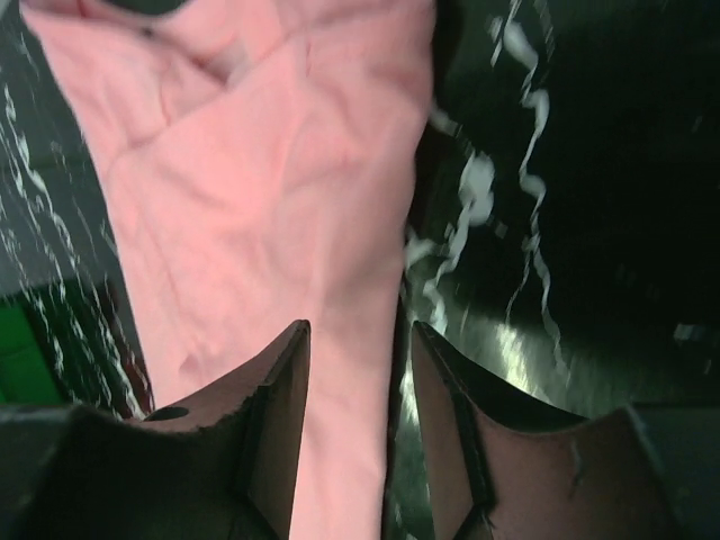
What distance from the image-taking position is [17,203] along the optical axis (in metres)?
0.40

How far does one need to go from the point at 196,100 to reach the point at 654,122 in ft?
0.59

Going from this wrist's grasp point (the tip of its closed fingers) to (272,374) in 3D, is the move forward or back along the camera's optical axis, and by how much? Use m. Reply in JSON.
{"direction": "back", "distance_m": 0.052}

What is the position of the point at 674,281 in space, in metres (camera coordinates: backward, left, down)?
(-0.117, -0.084, 0.002)

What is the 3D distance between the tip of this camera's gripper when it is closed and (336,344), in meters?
0.04

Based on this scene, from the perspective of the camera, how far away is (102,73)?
0.22m

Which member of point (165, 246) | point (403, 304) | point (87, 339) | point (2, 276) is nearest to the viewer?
point (403, 304)

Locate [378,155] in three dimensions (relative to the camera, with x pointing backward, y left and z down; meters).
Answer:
(-0.150, -0.005, -0.040)

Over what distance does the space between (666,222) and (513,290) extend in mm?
47

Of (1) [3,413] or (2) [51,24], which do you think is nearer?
(1) [3,413]

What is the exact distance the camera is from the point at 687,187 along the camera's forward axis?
10.9 cm

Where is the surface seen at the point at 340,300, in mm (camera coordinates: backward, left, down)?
(-174, 10, 10)

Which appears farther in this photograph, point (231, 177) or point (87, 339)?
point (87, 339)

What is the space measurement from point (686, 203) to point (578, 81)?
0.137 ft

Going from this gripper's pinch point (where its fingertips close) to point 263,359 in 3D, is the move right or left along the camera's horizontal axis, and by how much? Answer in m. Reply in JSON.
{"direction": "left", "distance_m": 0.023}

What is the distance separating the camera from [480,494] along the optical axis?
64mm

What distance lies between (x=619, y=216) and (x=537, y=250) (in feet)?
0.08

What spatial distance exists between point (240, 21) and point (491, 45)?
10.1cm

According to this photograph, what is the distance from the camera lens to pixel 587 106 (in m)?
0.12

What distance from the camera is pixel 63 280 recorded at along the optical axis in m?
0.39

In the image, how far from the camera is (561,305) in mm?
138

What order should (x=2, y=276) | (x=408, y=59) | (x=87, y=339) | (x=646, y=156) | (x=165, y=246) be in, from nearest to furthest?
1. (x=646, y=156)
2. (x=408, y=59)
3. (x=165, y=246)
4. (x=87, y=339)
5. (x=2, y=276)

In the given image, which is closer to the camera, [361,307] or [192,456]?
[192,456]

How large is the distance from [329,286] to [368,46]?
84mm

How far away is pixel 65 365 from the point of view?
47.1 centimetres

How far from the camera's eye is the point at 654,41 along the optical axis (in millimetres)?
104

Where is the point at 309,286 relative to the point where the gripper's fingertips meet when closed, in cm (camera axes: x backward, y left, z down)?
(-3.6, 2.1, -1.5)
